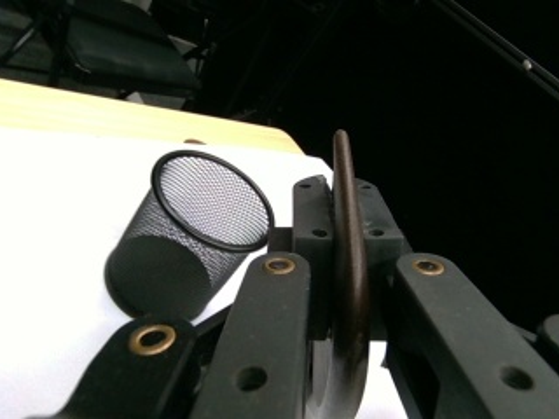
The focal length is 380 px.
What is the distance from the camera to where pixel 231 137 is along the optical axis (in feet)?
1.91

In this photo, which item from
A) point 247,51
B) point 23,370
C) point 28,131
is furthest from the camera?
point 247,51

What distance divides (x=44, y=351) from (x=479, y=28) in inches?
49.84

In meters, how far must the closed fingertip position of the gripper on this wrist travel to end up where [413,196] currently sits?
1.18

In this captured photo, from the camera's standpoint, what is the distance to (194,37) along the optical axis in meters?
2.07

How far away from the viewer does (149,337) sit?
0.06 metres

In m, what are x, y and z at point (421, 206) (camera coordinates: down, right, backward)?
(-0.009, 0.459, -1.190)

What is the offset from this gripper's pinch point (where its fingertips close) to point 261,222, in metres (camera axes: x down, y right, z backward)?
(0.008, -0.031, -0.168)

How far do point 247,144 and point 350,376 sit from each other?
0.54 m

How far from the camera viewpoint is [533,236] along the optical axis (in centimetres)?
96.0

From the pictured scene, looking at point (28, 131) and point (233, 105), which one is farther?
point (233, 105)

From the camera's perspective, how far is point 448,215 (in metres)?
1.13

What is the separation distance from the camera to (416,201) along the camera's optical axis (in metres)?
1.20

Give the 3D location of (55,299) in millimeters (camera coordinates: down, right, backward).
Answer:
(58, -144, -254)

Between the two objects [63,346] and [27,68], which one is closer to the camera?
[63,346]

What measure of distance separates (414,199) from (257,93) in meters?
0.77

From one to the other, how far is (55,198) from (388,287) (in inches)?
11.89

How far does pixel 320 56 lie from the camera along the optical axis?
1.42m

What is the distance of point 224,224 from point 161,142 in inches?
7.39

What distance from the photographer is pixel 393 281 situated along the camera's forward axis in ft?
0.25

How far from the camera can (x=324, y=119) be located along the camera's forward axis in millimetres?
1443

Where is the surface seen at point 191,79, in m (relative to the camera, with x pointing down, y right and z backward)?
(-0.384, -0.258, -1.139)

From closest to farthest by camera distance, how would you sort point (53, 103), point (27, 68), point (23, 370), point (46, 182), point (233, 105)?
point (23, 370), point (46, 182), point (53, 103), point (27, 68), point (233, 105)

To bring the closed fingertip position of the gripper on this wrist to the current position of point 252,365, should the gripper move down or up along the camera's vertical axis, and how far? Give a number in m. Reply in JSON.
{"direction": "down", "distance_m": 0.020}

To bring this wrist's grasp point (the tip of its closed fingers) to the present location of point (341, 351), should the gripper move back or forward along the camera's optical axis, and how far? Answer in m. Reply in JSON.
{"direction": "back", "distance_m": 0.034}

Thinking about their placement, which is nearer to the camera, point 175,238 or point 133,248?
point 175,238
